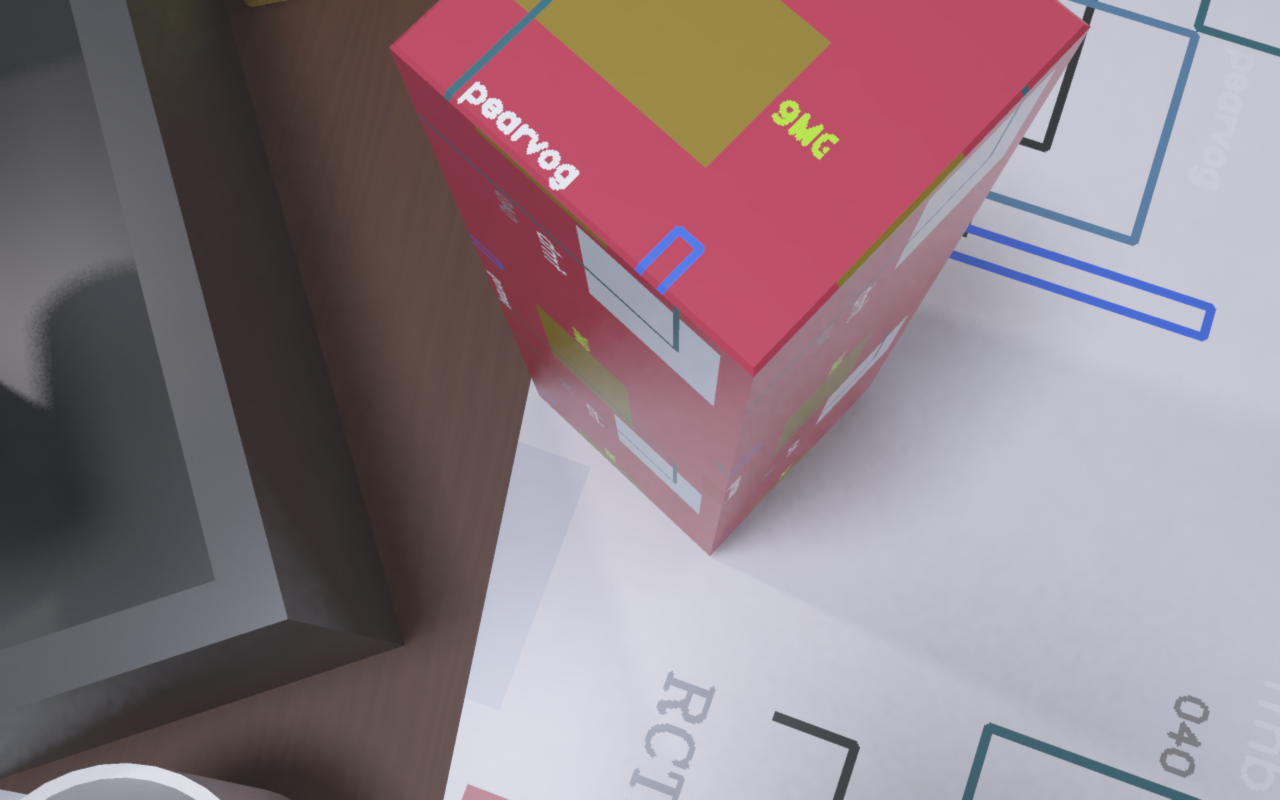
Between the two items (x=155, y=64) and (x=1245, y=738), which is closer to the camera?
(x=155, y=64)

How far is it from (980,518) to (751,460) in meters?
0.148

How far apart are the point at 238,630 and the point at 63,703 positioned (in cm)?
4.6

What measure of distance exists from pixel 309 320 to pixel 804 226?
0.825ft

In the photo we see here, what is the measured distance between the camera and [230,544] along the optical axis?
0.271 m

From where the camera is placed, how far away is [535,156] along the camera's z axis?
0.601ft

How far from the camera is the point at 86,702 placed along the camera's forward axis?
28.9 centimetres

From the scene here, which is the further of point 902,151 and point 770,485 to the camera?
point 770,485

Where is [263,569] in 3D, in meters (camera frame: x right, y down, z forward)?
(-0.076, 0.034, 0.270)

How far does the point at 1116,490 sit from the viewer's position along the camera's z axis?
15.35 inches

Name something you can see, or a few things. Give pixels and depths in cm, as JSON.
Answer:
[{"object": "box", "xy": [721, 204], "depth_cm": 18.1}]

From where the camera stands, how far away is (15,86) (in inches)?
16.69

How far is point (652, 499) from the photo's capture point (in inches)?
15.17

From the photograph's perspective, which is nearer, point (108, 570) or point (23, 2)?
point (108, 570)

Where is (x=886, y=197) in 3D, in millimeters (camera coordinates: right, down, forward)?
(33, -27, 181)

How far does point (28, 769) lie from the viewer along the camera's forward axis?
37.9 centimetres

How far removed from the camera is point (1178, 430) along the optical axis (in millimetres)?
393

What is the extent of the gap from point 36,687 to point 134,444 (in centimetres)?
14.1
